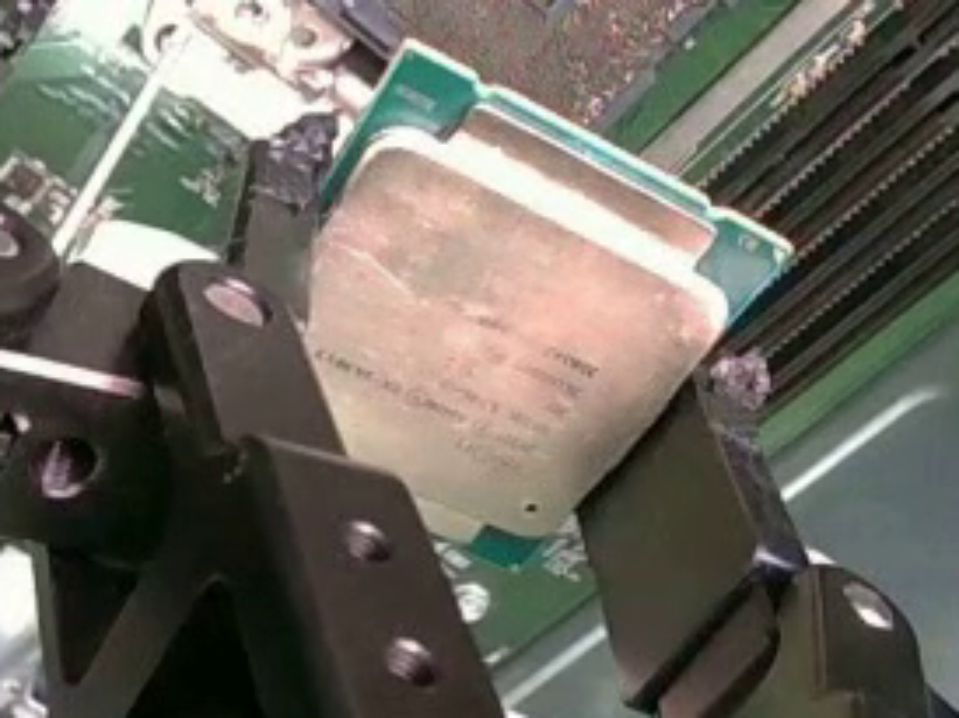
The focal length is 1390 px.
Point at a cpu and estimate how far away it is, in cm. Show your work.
Position in the image: (512, 351)
Opposite edges: (320, 215), (662, 407)
Size in pixels = sqrt((662 - 320)^2 + (407 - 215)^2) = 392 px
True size ≈ 4.2 cm
Distance from the camera = focal length * true size / size in pixels = 1390 * 4.2 / 392 = 14.9 cm
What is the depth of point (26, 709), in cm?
28.6
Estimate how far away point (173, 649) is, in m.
0.096
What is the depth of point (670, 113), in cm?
19.6
